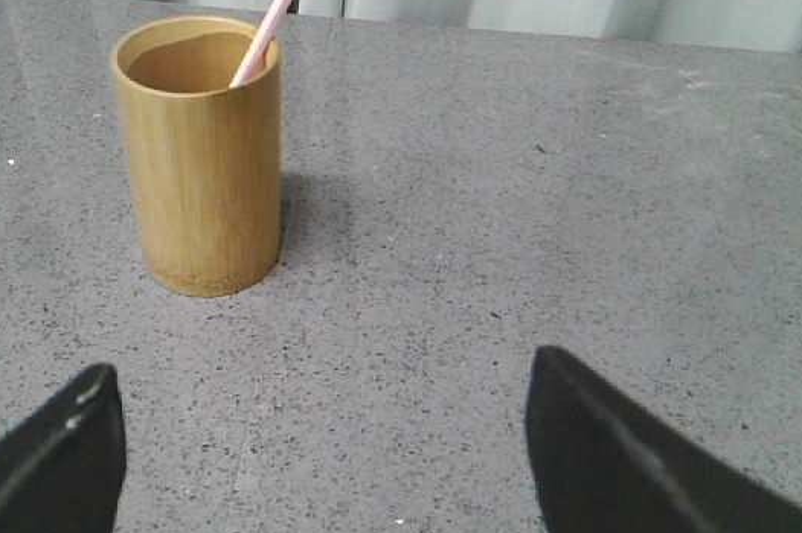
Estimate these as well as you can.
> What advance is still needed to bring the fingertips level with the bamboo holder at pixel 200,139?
Roughly 23.2 centimeters.
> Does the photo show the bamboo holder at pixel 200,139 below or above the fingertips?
In the photo, the bamboo holder at pixel 200,139 is above the fingertips.
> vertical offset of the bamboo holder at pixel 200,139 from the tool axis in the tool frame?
Move the gripper 2.0 centimeters down.
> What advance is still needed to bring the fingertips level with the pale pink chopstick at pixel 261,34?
Roughly 27.4 centimeters.
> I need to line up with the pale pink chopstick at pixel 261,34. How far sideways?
That's 3.3 centimeters to the left.
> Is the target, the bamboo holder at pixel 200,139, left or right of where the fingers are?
Left.
